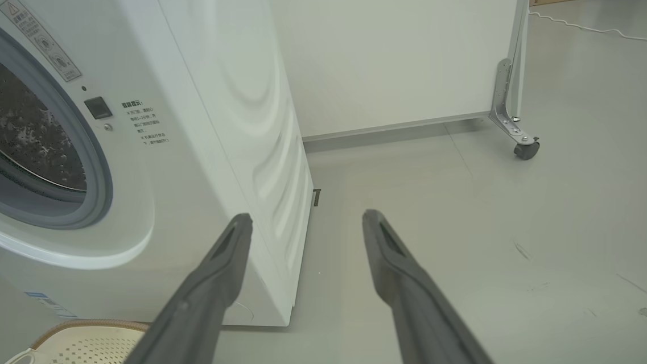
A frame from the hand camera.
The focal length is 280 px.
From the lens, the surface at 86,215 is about 39.2 cm away.
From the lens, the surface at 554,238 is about 61.8 cm away.
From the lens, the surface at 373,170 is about 92.1 cm away.
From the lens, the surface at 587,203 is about 67.4 cm away.
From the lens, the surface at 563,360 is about 43.8 cm away.
